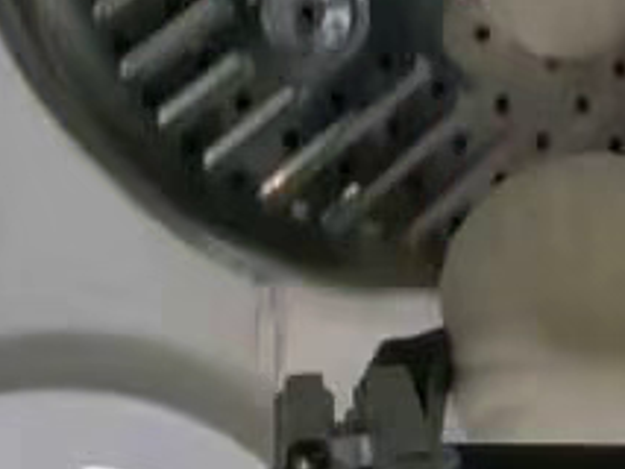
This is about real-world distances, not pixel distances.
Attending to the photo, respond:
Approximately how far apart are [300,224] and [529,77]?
0.11m

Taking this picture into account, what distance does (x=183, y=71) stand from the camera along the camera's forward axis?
1.274 ft

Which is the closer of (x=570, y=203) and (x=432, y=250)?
(x=570, y=203)

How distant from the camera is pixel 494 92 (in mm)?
393

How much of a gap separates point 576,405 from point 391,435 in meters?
0.06

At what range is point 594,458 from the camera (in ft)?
0.51

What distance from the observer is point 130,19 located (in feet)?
1.27

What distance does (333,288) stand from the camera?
37.7 cm

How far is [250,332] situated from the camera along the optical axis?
528 mm

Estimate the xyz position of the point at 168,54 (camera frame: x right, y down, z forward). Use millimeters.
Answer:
(-53, -70, 388)

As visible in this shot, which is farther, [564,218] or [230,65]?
[230,65]

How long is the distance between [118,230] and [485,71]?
223mm

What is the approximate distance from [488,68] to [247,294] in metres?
0.20

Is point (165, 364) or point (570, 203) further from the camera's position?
point (165, 364)

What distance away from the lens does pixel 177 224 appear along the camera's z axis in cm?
37.0

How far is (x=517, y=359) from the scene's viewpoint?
0.687 ft

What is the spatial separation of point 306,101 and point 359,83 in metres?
0.02

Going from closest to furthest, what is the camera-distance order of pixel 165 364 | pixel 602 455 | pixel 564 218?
pixel 602 455, pixel 564 218, pixel 165 364

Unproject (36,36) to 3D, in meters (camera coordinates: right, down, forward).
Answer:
(-0.090, -0.068, 0.350)

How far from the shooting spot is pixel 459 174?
0.39 meters

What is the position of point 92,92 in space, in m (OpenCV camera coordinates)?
(-0.078, -0.053, 0.379)

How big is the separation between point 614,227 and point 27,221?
1.229 feet

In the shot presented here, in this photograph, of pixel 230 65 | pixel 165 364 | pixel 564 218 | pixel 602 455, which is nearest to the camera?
pixel 602 455
